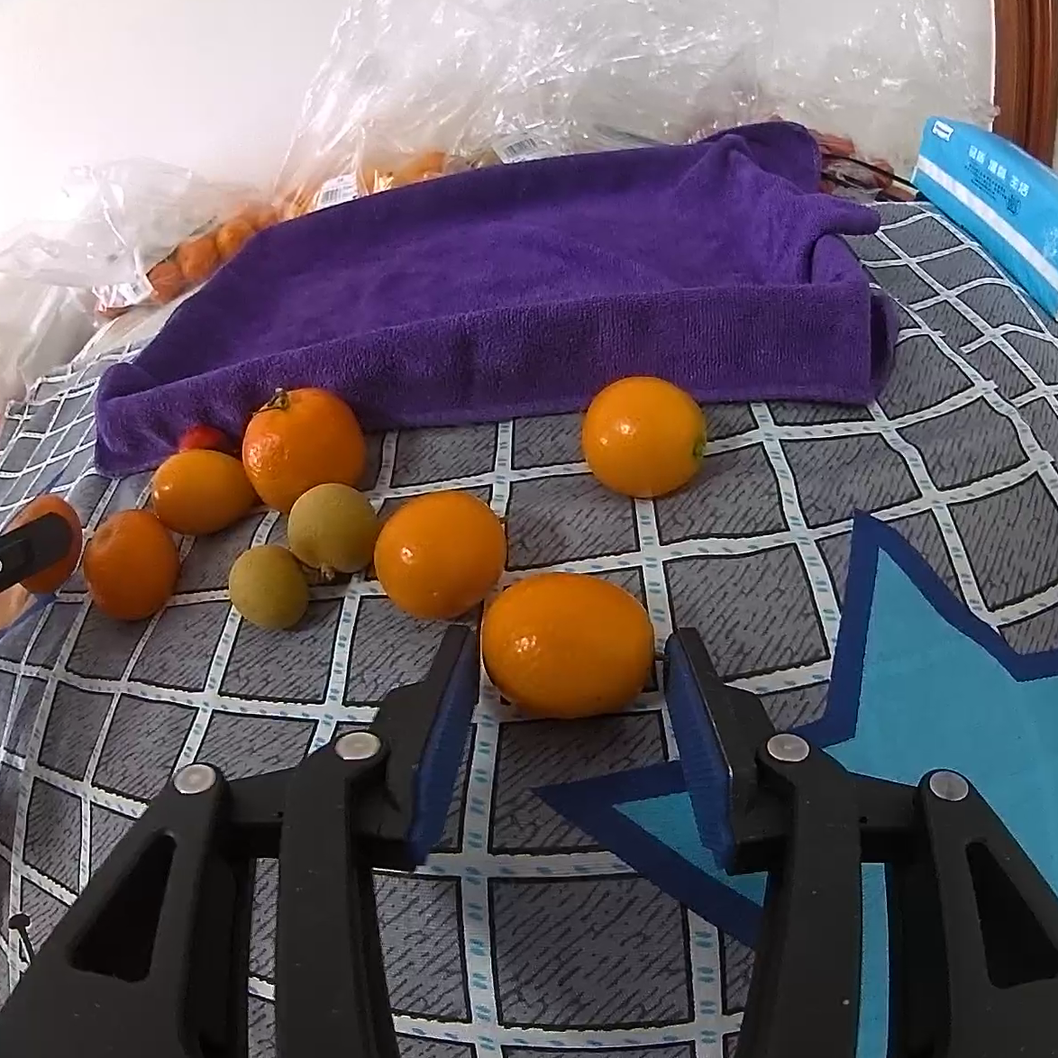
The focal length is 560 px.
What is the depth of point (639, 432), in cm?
14.5
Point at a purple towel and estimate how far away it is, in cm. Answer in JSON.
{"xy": [506, 292], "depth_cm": 24.5}
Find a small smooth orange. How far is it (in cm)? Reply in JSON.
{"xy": [567, 645], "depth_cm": 10.3}
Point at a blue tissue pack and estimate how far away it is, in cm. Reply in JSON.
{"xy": [992, 210], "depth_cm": 20.3}
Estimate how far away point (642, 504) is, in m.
0.156
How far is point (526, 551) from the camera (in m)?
0.152
